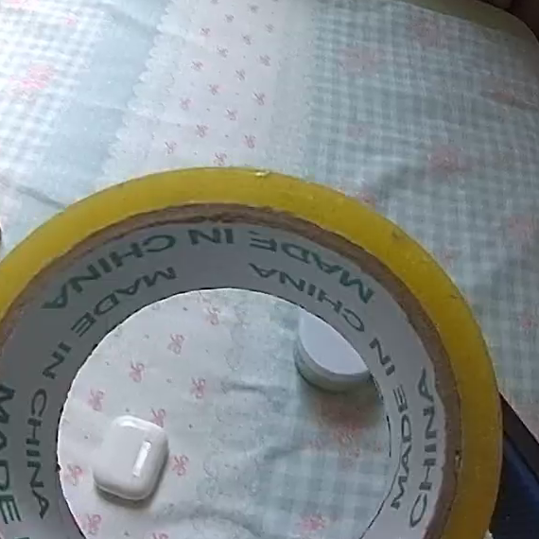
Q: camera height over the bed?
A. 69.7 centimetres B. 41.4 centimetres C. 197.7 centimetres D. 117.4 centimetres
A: B
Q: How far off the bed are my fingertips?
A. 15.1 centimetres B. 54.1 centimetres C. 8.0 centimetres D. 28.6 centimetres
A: D
